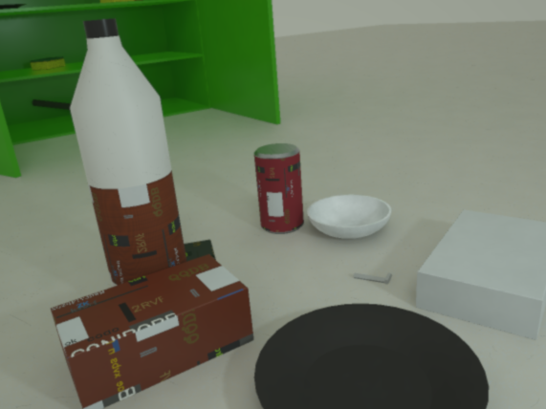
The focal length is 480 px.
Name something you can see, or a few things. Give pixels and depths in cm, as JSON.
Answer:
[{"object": "box", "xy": [151, 330], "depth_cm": 42.1}, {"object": "bottle", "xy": [125, 160], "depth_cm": 47.1}, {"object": "bowl", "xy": [349, 215], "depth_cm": 73.9}, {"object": "can", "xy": [279, 187], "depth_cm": 68.1}]

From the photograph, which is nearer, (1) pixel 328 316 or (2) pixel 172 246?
(1) pixel 328 316

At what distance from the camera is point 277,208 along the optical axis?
27.28 inches

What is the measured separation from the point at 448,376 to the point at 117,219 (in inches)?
13.57

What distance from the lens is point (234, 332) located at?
471mm

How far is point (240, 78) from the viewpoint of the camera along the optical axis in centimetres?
147.0

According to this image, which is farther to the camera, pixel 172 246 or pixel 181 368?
pixel 172 246

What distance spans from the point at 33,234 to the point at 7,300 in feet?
0.675

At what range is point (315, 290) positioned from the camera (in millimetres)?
566

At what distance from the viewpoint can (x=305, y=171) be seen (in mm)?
973

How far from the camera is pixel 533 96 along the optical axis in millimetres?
1473

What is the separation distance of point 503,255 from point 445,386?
184 millimetres

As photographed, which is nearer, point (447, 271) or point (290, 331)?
point (290, 331)

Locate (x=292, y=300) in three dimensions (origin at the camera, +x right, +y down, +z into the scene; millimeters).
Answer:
(22, 109, 549)

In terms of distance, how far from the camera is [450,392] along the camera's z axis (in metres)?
0.391

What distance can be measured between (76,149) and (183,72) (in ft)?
2.132

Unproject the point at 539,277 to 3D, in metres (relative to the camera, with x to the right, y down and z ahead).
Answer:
(0.261, 0.072, 0.472)

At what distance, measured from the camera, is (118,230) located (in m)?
0.499
